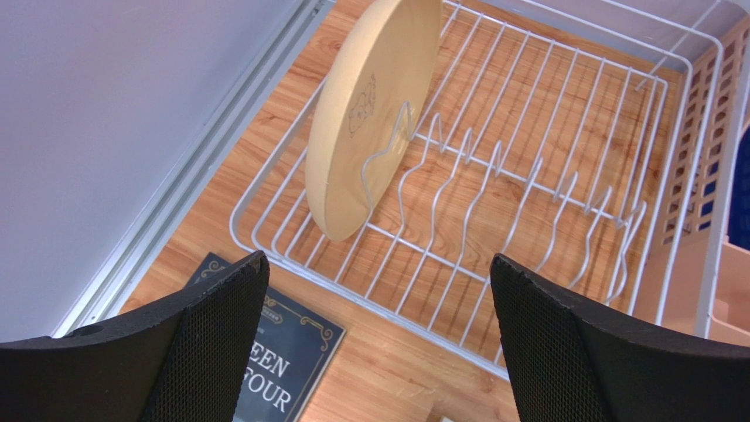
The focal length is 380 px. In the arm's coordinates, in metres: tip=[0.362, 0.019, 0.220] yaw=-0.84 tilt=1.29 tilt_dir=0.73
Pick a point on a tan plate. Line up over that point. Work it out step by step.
Tan plate: pixel (365, 112)
Going straight down, the gripper lands at: (372, 329)
Gap right in the picture ≈ -0.010 m
Gap up in the picture ≈ 0.131 m
Picture right, in the arm's axes = (cos(yaw), sin(yaw)) = (cos(-0.84), sin(-0.84)) = (0.667, -0.745)
Picture up, in the arm's axes = (-sin(yaw), cos(yaw)) = (0.745, 0.667)
Move = gap right × picture right + gap up × picture up = -0.010 × (0.667, -0.745) + 0.131 × (0.745, 0.667) = (0.091, 0.095) m
Goal = tip + move = (0.362, 0.019) + (0.091, 0.095) = (0.453, 0.114) m
Distance to move = √(0.091² + 0.095²) = 0.132 m
Already lined up (within 0.02 m)? 0.132 ≥ 0.02, so no
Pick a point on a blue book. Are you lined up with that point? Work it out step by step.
Blue book: pixel (297, 337)
Going straight down, the gripper lands at: (372, 329)
Gap right in the picture ≈ -0.063 m
Gap up in the picture ≈ -0.011 m
Picture right, in the arm's axes = (cos(yaw), sin(yaw)) = (cos(-0.84), sin(-0.84)) = (0.667, -0.745)
Picture up, in the arm's axes = (-sin(yaw), cos(yaw)) = (0.745, 0.667)
Move = gap right × picture right + gap up × picture up = -0.063 × (0.667, -0.745) + (-0.011) × (0.745, 0.667) = (-0.050, 0.040) m
Goal = tip + move = (0.362, 0.019) + (-0.050, 0.040) = (0.312, 0.059) m
Distance to move = √((-0.050)² + 0.040²) = 0.064 m
Lined up (within 0.02 m)? 0.064 ≥ 0.02, so no
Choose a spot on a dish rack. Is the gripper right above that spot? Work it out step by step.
Dish rack: pixel (569, 157)
Going straight down, the gripper lands at: (372, 329)
Gap right in the picture ≈ 0.203 m
Gap up in the picture ≈ 0.178 m
Picture right, in the arm's axes = (cos(yaw), sin(yaw)) = (cos(-0.84), sin(-0.84)) = (0.667, -0.745)
Picture up, in the arm's axes = (-sin(yaw), cos(yaw)) = (0.745, 0.667)
Move = gap right × picture right + gap up × picture up = 0.203 × (0.667, -0.745) + 0.178 × (0.745, 0.667) = (0.268, -0.033) m
Goal = tip + move = (0.362, 0.019) + (0.268, -0.033) = (0.630, -0.014) m
Distance to move = √(0.268² + (-0.033)²) = 0.270 m
Lined up (within 0.02 m)? 0.270 ≥ 0.02, so no
